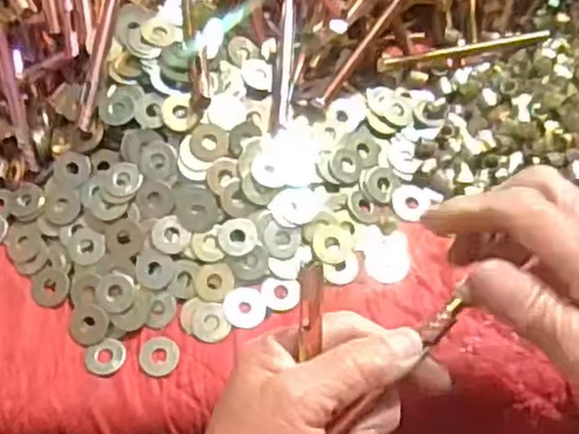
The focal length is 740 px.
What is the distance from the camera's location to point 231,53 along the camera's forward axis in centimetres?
44.0

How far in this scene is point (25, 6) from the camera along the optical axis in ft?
1.440

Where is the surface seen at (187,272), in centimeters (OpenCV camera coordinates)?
(-5.7, 3.1, 40.7)

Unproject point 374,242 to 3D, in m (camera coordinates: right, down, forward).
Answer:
(0.047, 0.015, 0.422)

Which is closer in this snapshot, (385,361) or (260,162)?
(385,361)

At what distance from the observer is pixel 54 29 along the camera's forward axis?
0.438 meters

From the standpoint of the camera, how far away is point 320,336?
312 millimetres

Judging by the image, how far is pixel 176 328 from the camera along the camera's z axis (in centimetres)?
39.8

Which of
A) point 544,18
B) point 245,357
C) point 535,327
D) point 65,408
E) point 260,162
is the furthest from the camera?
point 544,18

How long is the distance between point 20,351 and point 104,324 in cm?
4.8

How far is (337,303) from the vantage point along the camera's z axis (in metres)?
0.408

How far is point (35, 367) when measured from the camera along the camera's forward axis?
0.384 m

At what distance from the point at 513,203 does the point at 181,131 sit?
0.623 ft

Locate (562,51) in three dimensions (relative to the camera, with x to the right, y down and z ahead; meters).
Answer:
(0.163, -0.099, 0.466)

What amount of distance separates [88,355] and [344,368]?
16.1 cm

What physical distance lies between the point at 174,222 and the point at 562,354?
0.699 ft

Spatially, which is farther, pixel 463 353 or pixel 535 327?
pixel 463 353

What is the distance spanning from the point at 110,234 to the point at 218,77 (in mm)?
110

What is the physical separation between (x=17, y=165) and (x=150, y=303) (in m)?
0.120

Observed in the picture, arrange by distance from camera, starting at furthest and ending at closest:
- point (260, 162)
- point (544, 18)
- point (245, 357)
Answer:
point (544, 18), point (260, 162), point (245, 357)

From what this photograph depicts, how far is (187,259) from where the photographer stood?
407 mm

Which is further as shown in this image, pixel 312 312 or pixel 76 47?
pixel 76 47

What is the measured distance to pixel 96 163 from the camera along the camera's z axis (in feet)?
1.376
